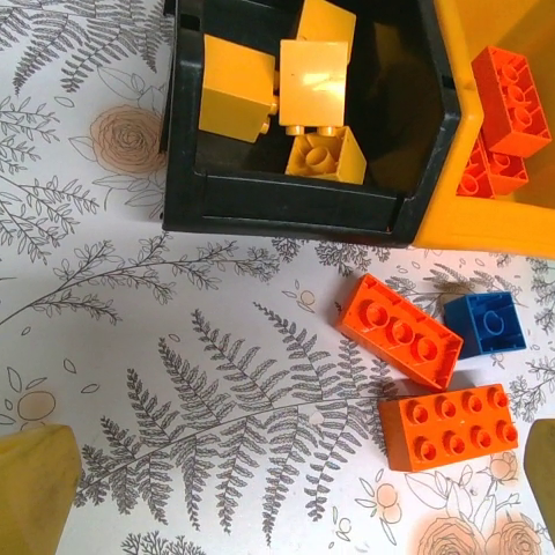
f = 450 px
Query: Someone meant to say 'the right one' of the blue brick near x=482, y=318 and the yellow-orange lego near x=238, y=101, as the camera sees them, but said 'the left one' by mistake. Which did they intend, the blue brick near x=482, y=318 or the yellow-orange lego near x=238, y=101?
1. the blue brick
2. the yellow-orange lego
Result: 1.
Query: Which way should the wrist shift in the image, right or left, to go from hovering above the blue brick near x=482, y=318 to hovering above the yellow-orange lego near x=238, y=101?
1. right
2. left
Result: 2.
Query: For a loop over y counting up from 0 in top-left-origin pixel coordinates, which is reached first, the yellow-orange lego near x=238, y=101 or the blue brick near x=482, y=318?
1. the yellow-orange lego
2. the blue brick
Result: 1.
